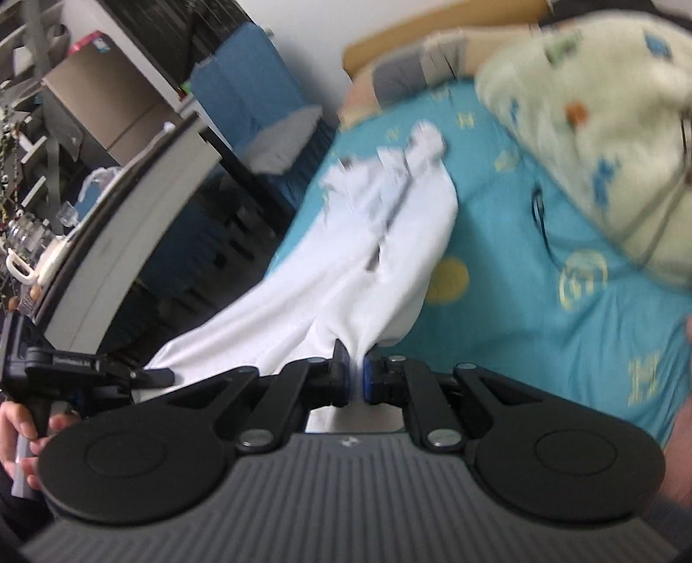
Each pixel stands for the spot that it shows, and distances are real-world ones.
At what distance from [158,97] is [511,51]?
85.44 inches

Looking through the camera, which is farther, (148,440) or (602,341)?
(602,341)

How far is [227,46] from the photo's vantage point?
115.0cm

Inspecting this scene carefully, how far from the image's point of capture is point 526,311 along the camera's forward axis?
0.348m

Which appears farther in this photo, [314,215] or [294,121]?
[294,121]

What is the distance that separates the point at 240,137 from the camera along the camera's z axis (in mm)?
1715

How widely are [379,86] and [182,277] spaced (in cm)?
112.4

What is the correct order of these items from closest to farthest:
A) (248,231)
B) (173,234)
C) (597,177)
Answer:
(597,177)
(173,234)
(248,231)

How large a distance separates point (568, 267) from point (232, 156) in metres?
1.100

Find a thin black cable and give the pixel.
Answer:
(541,212)

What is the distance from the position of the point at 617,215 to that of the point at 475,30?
0.773 metres

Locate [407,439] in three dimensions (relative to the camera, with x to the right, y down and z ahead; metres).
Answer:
(0.011, 0.035, 0.056)

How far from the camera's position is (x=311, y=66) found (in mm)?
1326

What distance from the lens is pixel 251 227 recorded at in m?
1.907

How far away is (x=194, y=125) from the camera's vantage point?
933 millimetres

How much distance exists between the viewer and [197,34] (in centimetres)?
134.9

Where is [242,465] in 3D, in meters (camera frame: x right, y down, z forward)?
(-0.019, 0.035, 0.046)

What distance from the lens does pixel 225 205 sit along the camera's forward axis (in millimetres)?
1678
